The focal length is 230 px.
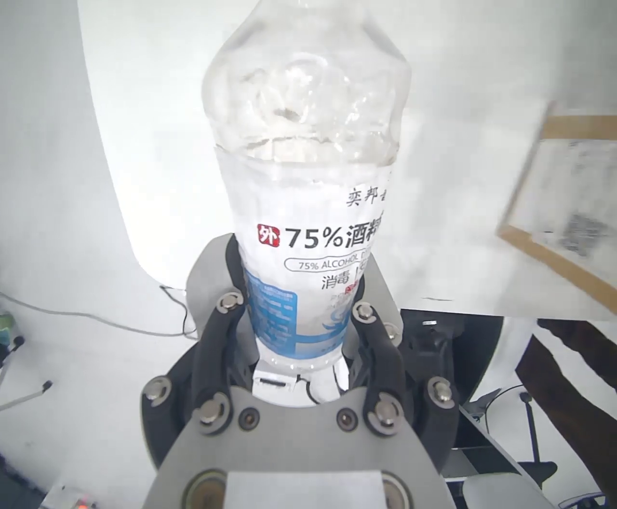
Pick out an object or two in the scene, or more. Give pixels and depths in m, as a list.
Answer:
- bottle (304, 192): 0.062 m

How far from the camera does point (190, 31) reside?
0.164 m

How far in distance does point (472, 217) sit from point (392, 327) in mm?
194

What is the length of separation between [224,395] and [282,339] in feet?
0.139

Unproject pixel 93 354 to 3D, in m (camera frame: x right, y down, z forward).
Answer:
(-1.261, 0.597, 1.321)

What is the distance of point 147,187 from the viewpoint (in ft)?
0.736

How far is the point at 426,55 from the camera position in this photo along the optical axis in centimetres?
16.3

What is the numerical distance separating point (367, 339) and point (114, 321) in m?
1.510

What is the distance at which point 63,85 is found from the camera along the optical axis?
68.4 centimetres

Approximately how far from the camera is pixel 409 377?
74mm

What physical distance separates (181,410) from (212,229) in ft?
0.644

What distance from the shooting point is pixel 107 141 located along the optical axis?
20.6cm

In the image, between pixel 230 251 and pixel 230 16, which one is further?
pixel 230 16

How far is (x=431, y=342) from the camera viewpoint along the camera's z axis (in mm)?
748

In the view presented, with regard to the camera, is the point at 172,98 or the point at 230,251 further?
the point at 172,98

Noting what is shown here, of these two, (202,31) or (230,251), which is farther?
(202,31)

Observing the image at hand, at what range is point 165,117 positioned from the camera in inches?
7.64

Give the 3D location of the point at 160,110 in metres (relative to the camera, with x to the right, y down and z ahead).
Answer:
(-0.121, -0.126, 0.191)
